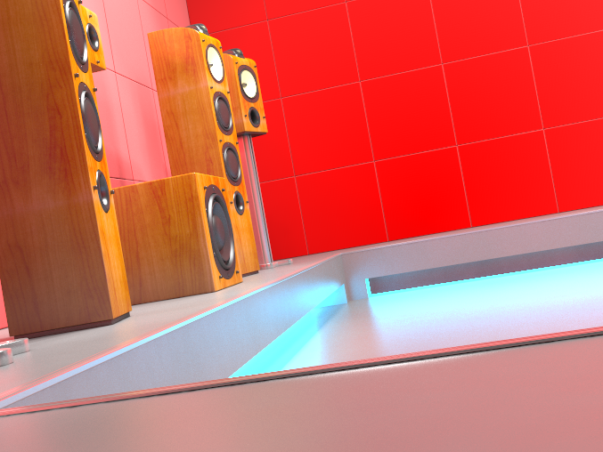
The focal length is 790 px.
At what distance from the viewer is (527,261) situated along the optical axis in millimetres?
4155

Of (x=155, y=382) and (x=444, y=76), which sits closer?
(x=155, y=382)

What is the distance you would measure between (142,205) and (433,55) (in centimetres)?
293

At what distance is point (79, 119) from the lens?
1680 millimetres

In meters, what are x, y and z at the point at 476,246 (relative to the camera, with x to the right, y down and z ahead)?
(0.87, 0.10, 4.00)

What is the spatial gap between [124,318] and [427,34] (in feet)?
11.5

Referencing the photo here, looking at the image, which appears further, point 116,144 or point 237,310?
point 116,144

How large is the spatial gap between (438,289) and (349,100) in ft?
4.96

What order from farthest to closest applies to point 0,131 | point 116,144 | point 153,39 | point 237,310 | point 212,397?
point 116,144
point 153,39
point 237,310
point 0,131
point 212,397

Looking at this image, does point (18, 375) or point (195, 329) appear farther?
point (195, 329)

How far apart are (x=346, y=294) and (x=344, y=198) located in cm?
104

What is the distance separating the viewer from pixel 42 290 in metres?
1.67

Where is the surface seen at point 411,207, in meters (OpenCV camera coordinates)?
(0.67, -0.11, 4.84)

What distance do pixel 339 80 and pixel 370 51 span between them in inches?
10.1

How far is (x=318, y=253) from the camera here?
4.93 metres

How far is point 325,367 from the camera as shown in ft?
2.20

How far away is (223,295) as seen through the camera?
2.06 m

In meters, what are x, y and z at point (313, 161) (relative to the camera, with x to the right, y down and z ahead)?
(0.07, -0.40, 4.92)

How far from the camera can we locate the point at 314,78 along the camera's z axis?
16.1 ft

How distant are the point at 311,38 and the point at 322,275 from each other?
2114mm

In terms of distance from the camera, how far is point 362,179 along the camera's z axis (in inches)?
192

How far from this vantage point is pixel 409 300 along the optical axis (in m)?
3.63

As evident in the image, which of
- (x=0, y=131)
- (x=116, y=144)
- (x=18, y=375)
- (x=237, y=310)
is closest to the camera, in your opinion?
(x=18, y=375)
